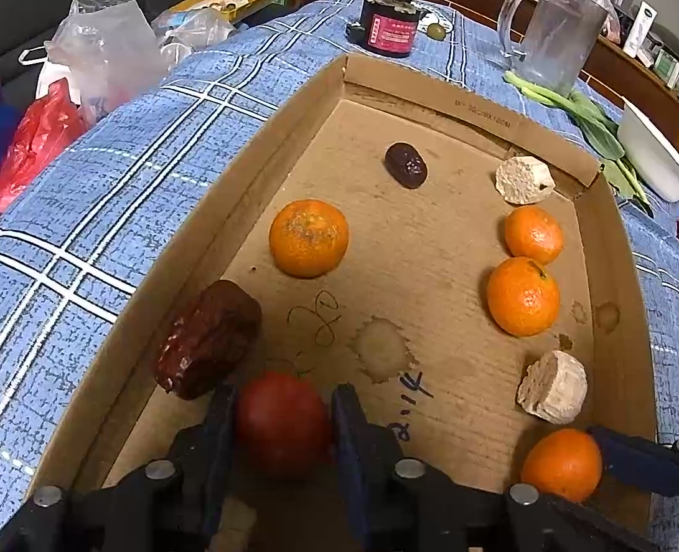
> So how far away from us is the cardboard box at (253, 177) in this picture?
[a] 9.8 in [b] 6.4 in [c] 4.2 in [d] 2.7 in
b
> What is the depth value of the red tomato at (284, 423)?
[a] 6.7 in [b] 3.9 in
b
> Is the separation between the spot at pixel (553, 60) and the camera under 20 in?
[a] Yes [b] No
a
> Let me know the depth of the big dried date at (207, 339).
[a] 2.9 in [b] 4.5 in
b
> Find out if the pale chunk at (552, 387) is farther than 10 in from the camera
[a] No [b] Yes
a
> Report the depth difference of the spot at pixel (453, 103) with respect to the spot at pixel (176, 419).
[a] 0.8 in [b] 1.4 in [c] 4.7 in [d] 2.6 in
c
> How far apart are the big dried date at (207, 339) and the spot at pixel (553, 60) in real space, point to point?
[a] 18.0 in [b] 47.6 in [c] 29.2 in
a
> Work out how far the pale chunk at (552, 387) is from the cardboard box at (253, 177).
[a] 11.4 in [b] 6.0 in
b
